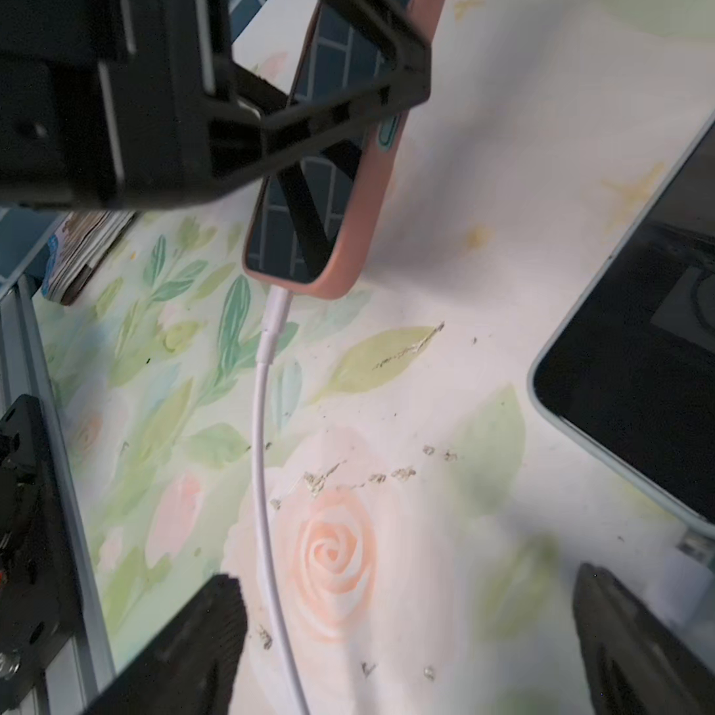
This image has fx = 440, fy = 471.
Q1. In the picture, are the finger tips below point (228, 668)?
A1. No

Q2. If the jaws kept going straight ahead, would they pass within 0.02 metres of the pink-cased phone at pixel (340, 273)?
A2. No

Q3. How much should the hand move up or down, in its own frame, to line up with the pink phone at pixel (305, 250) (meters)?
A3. 0.043 metres up

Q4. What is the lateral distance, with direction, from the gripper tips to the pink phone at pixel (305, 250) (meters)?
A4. 0.034 metres to the left

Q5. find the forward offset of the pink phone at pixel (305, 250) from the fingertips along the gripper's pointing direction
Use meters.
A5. 0.091 metres

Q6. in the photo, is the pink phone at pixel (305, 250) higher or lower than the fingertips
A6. Higher

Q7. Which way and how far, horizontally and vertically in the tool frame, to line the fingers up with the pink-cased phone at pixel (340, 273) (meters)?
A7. 0.020 metres to the left, 0.038 metres up

